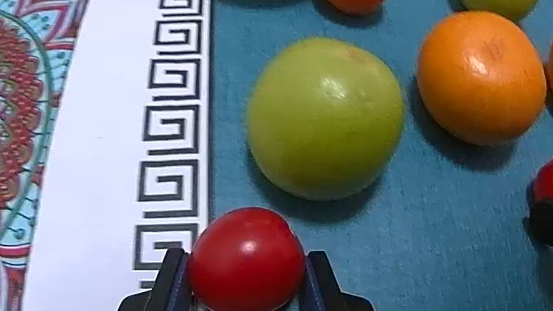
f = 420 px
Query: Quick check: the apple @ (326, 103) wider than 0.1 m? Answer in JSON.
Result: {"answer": false}
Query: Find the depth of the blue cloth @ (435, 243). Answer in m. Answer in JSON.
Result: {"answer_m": 0.144}
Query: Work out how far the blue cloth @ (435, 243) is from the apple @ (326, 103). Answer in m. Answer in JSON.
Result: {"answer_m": 0.073}
